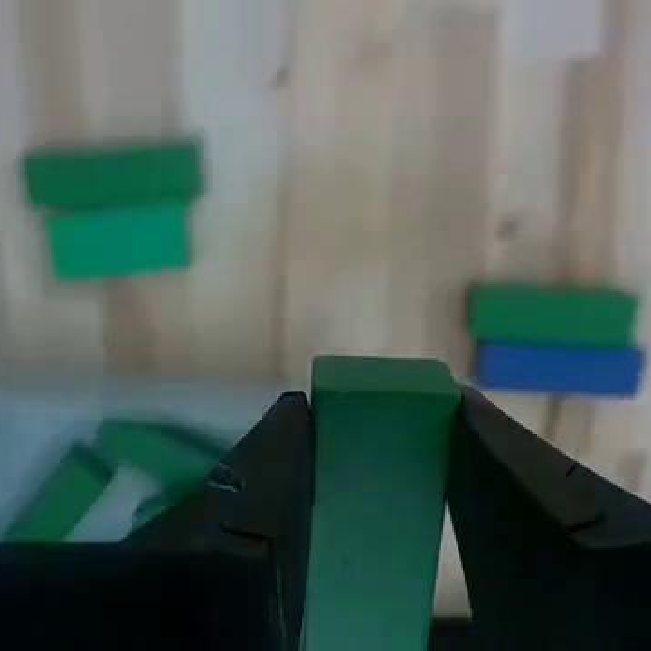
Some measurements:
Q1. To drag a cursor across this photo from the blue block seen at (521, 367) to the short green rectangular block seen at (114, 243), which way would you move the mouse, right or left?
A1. left

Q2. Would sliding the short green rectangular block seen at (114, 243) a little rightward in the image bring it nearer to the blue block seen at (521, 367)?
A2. yes

